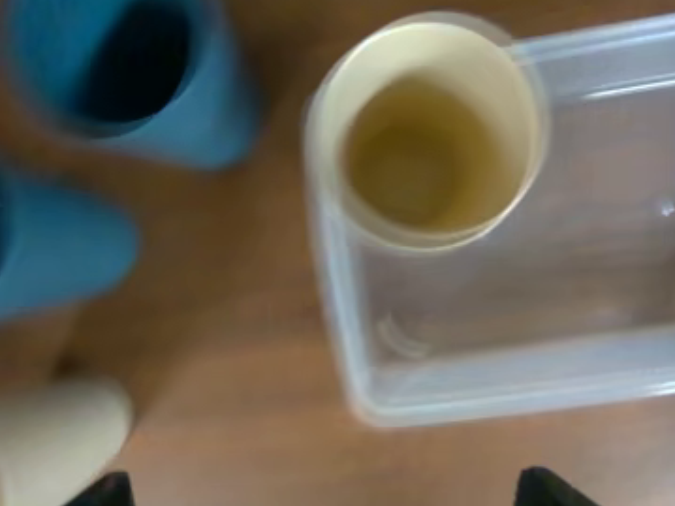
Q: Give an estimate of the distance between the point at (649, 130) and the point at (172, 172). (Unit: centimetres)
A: 32.3
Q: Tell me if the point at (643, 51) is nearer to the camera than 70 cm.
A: Yes
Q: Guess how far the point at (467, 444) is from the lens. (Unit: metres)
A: 0.413
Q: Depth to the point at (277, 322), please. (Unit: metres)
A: 0.423
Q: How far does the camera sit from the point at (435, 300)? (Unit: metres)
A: 0.416
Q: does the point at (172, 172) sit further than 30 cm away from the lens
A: Yes
